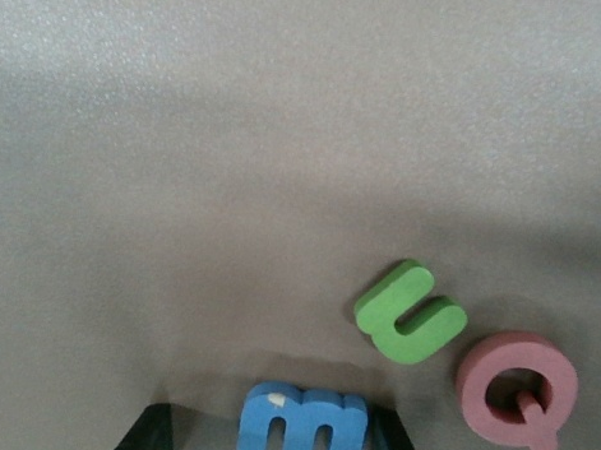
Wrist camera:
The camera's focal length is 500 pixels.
<question>Need depth of the point at (118, 426) from the camera. Use cm.</question>
<answer>15.0 cm</answer>
<question>What's the camera depth reading for the point at (26, 162)? Use cm.</question>
<answer>13.6 cm</answer>
<question>Estimate the camera's range to the point at (595, 82). Use cm.</question>
<answer>12.7 cm</answer>
<question>Camera-to-point at (271, 393) range? Use cm.</question>
<answer>13.9 cm</answer>
<question>How far is the point at (175, 120) from me, looking through this camera? Use cm.</question>
<answer>13.3 cm</answer>
<question>Depth estimate for the point at (102, 171), please. Use cm.</question>
<answer>13.6 cm</answer>
<question>In this photo, does the point at (407, 162) lie less than 7 cm from the point the shot was taken from? (Y/N)</question>
<answer>N</answer>
<question>Find the distance between the point at (595, 82) and the point at (26, 162). Use cm.</question>
<answer>15.2 cm</answer>
